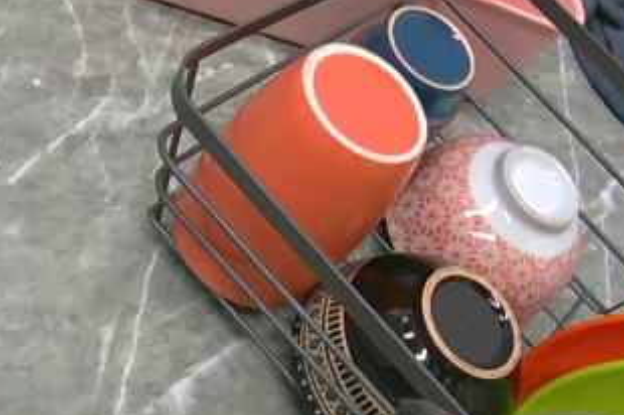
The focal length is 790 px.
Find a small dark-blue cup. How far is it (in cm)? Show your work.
Position in the image: (413, 41)
Edges: (391, 15), (462, 100)
Size in the image = √((462 − 391)² + (100 − 15)²) = 111 px
True size ≈ 5.3 cm
Depth = focal length × true size / size in the image = 790 × 5.3 / 111 = 37.7 cm
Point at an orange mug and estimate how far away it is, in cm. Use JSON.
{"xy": [333, 133], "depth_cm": 29.1}
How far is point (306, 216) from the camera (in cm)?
31.3
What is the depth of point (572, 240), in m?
0.414
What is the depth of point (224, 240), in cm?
35.2
